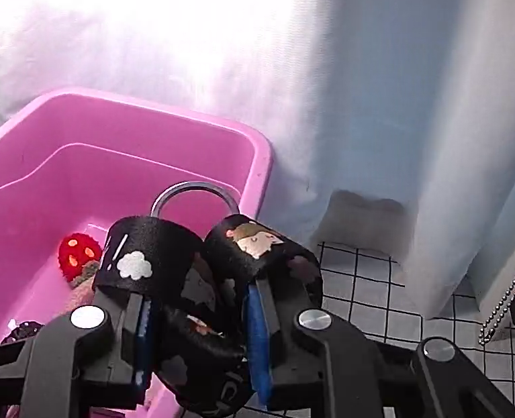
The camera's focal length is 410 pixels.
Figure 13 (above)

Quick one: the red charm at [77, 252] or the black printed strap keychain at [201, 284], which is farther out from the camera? The red charm
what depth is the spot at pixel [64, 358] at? 6.7 cm
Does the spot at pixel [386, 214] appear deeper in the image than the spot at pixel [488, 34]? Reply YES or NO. YES
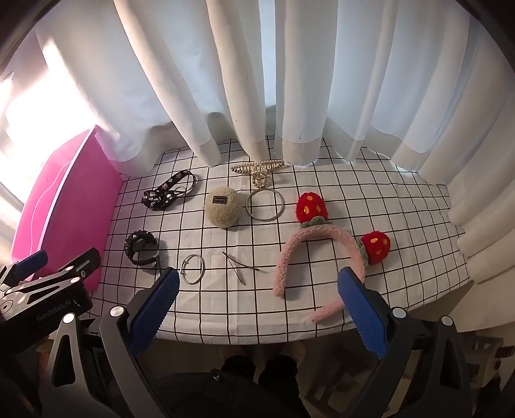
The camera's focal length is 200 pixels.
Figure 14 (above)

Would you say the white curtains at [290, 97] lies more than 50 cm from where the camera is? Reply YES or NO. NO
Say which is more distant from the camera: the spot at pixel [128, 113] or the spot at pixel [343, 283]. The spot at pixel [128, 113]
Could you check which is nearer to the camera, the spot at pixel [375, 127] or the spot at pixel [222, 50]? The spot at pixel [222, 50]
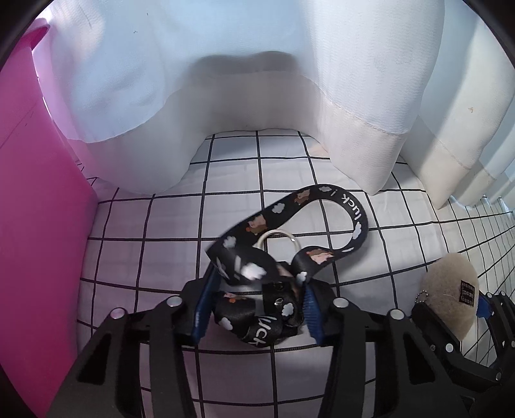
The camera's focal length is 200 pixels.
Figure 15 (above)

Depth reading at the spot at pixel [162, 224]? 14.2 cm
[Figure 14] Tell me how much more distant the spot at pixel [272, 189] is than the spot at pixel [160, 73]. 17.7 cm
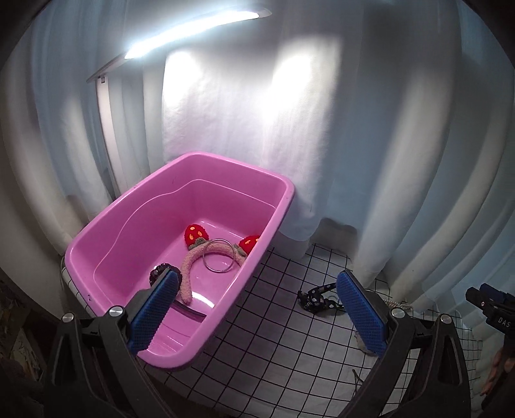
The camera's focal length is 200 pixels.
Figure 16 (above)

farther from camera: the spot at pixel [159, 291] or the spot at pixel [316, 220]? The spot at pixel [316, 220]
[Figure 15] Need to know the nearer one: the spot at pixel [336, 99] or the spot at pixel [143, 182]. The spot at pixel [336, 99]
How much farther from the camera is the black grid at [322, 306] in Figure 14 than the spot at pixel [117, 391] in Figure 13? 22.3 cm
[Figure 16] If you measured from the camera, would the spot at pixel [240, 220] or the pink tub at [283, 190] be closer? The pink tub at [283, 190]
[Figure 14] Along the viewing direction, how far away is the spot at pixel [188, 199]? 39.9 cm
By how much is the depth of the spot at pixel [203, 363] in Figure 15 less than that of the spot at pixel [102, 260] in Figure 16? 15.7 cm
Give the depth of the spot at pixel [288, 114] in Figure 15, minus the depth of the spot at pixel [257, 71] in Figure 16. -9.9 cm
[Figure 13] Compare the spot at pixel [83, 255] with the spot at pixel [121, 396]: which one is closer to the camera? The spot at pixel [121, 396]
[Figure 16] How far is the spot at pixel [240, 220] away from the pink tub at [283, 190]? 15.1 cm
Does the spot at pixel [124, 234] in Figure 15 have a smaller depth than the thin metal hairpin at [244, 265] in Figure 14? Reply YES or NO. YES
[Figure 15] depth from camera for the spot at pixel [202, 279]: 9.6 cm
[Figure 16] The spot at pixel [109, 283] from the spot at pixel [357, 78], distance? 55.9 cm
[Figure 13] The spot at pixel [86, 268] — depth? 40.6 cm
